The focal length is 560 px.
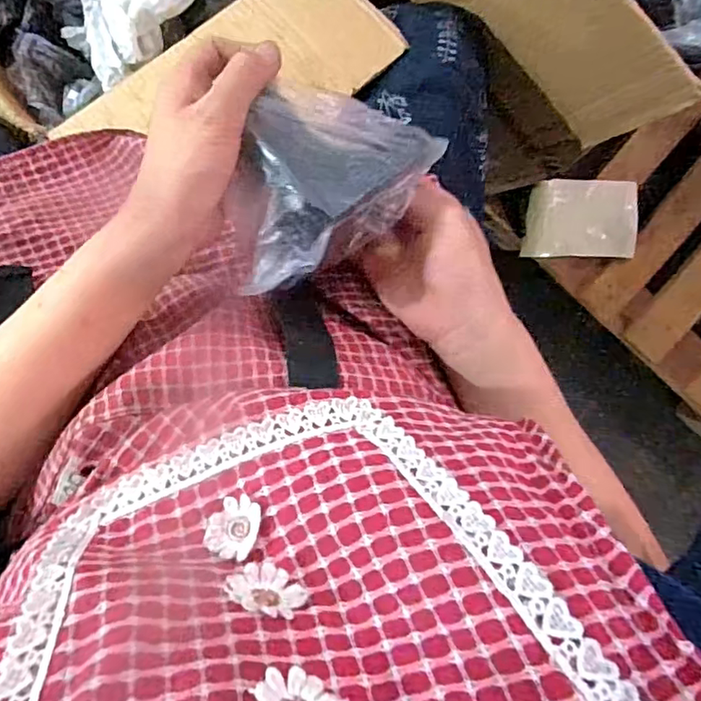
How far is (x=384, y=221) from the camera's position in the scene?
354 millimetres

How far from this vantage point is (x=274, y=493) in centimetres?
23.6

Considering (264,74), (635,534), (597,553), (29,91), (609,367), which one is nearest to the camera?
(597,553)

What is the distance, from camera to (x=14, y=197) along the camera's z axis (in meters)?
0.430

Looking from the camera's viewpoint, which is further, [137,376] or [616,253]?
[616,253]

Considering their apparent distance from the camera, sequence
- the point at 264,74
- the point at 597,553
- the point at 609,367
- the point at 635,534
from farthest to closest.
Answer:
the point at 609,367, the point at 635,534, the point at 264,74, the point at 597,553

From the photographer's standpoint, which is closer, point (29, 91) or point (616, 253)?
point (29, 91)

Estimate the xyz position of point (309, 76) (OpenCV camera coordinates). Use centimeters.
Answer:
(-4.0, -25.9, 49.8)

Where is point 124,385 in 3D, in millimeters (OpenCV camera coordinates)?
(-126, 18, 298)

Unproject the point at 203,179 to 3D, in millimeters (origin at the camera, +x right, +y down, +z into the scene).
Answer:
(-81, -95, 289)

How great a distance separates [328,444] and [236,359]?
0.096m

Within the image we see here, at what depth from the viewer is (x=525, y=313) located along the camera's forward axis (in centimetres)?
103.5

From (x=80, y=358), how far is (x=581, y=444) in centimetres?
32.2

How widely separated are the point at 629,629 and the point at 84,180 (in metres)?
0.484

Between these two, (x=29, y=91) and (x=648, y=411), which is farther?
(x=648, y=411)

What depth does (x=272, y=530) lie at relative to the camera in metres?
0.232

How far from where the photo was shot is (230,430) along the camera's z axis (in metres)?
0.250

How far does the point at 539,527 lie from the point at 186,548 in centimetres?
13.8

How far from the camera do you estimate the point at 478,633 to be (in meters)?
0.198

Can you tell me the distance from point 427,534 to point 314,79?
43.2 cm

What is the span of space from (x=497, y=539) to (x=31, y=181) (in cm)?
45.5

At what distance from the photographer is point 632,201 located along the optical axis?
0.995 m

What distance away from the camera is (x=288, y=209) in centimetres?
29.6
